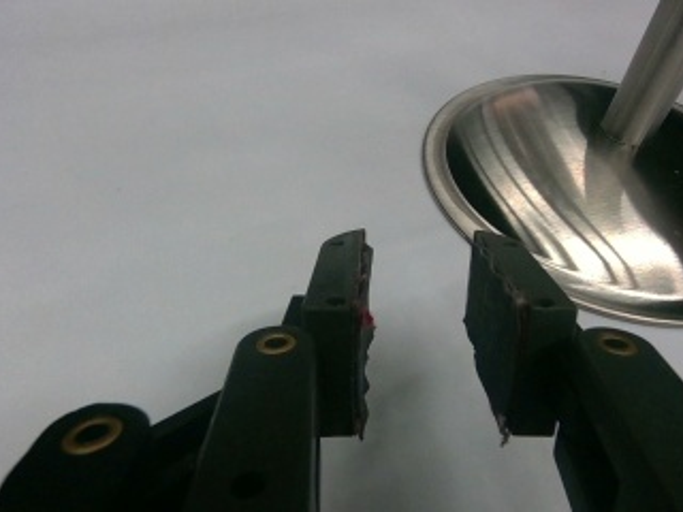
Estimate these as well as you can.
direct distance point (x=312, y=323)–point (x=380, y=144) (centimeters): 13.4
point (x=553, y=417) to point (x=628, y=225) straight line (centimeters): 11.0
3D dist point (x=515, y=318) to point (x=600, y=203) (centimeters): 11.5
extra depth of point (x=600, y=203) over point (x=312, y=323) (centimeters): 8.6
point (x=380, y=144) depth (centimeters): 19.3
